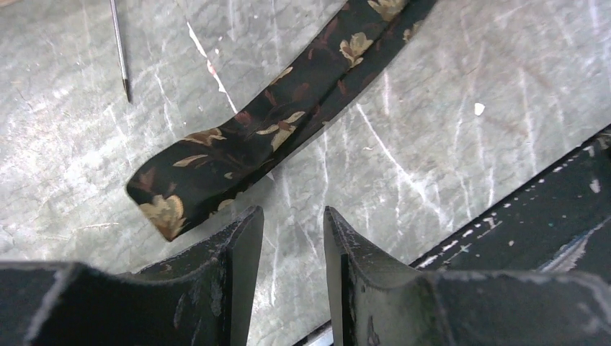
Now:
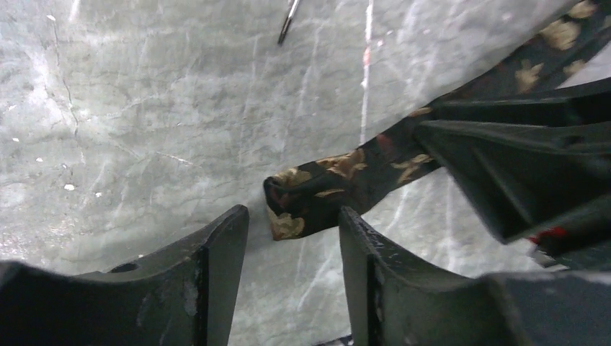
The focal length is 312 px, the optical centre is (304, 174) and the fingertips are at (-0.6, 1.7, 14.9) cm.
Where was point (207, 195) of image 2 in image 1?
[135, 242]
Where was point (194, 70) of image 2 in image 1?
[75, 156]
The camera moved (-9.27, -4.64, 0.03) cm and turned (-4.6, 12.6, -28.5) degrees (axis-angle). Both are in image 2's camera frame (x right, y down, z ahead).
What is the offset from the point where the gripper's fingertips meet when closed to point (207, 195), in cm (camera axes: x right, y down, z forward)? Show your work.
Match in image 1: (135, 242)
Lens distortion: small
With the camera's turn undone = (135, 242) rotated by (4.6, -12.6, 28.5) degrees = (27, 105)
Disparity in x = 27 - 207 = -180 px
Pixels from centre = 27 - 304 = -277 px
Depth = (focal length * move right - pixels from centre * move ahead) / disparity = (312 * (-9.27) - (-277) * 0.03) / (-180) = (-2892.24 - (-8.31)) / (-180) = -2883.93 / (-180) = 16.0 cm
Right of the camera = (x - centre x) * depth / focal length = (207 - 304) * 16.0 / 312 = -5.0 cm
Down from the camera = (y - centre y) * depth / focal length = (195 - 174) * 16.0 / 312 = 1.1 cm
From the fingertips = (right, down, depth) - fingertips = (-5.0, 1.1, 16.0) - (-0.6, 1.7, 14.9) = (-4.4, -0.6, 1.1) cm
Between the fingers? maybe
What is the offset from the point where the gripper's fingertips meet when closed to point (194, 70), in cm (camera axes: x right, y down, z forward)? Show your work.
Match in image 1: (75, 156)
Lens distortion: small
With the camera's turn undone = (75, 156) rotated by (4.6, -12.6, 28.5) degrees = (-2, -28)
Disparity in x = -2 - 194 = -196 px
Pixels from centre = -2 - 304 = -306 px
Depth = (focal length * move right - pixels from centre * move ahead) / disparity = (312 * (-9.27) - (-306) * 0.03) / (-196) = (-2892.24 - (-9.18)) / (-196) = -2883.06 / (-196) = 14.7 cm
Right of the camera = (x - centre x) * depth / focal length = (194 - 304) * 14.7 / 312 = -5.2 cm
Down from the camera = (y - centre y) * depth / focal length = (70 - 174) * 14.7 / 312 = -4.9 cm
From the fingertips = (right, down, depth) - fingertips = (-5.2, -4.9, 14.7) - (-0.6, 1.7, 14.9) = (-4.6, -6.6, -0.2) cm
Between the fingers? no
